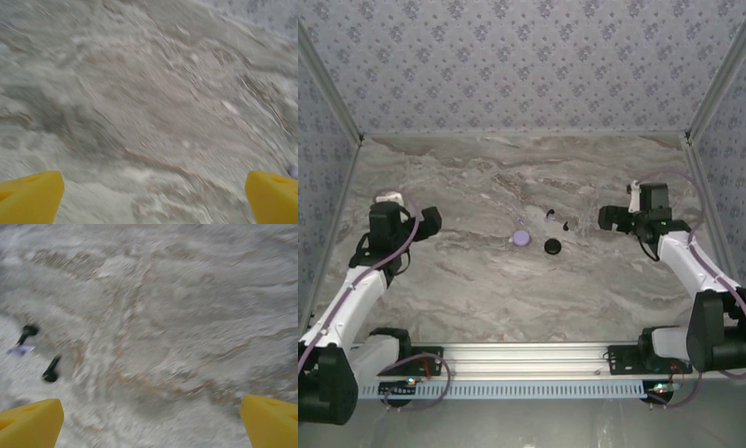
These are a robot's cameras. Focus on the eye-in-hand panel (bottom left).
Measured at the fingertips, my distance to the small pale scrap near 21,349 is 0.225 meters.
